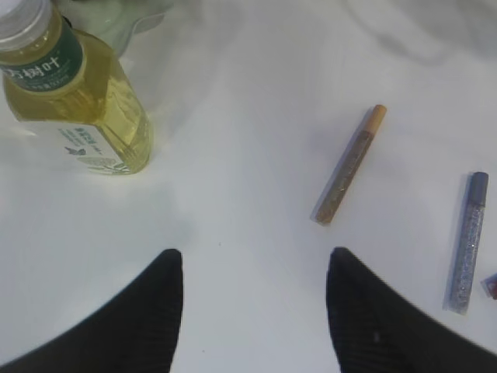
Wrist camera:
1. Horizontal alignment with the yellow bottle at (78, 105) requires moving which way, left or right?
left
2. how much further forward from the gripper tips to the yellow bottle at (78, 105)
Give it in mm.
120 mm
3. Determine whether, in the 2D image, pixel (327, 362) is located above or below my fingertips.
below
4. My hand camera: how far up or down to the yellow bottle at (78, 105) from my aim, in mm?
up: 30 mm
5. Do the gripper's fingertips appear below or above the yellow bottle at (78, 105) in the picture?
below
